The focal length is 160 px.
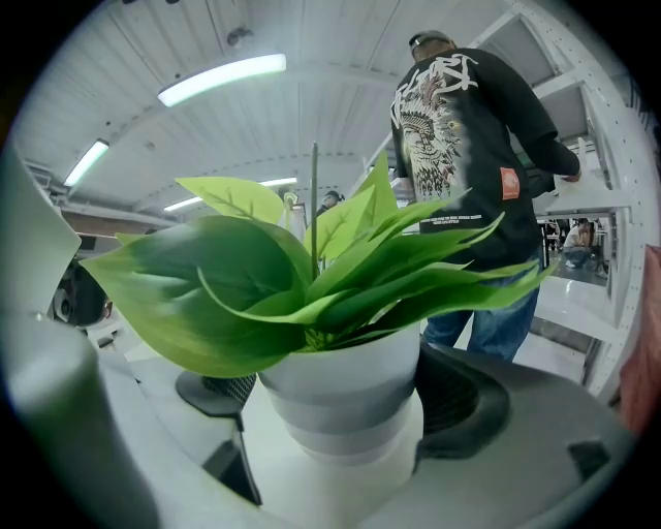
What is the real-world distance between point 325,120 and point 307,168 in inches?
61.94

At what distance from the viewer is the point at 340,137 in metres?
2.634

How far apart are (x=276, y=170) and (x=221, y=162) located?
1333mm

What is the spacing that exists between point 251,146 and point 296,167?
131.5 centimetres

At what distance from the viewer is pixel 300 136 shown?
2464 millimetres

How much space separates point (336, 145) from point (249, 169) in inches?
83.34

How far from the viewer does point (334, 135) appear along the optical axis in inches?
100.73

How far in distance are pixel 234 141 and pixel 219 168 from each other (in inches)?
41.77

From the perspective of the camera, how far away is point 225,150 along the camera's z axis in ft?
7.462

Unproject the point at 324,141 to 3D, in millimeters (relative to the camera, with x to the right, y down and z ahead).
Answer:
(-139, -2530, 2695)

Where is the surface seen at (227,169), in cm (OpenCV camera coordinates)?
(-242.6, -223.4, 293.4)

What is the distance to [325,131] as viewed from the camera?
2.415 m

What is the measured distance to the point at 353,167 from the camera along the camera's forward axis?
3605 millimetres

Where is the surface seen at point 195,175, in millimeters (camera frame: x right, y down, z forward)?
(-3190, -2124, 2682)

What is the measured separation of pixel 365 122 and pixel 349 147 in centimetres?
77.9

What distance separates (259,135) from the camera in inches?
86.07

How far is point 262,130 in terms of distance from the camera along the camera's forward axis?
208.4 cm

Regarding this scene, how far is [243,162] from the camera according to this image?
9.358ft
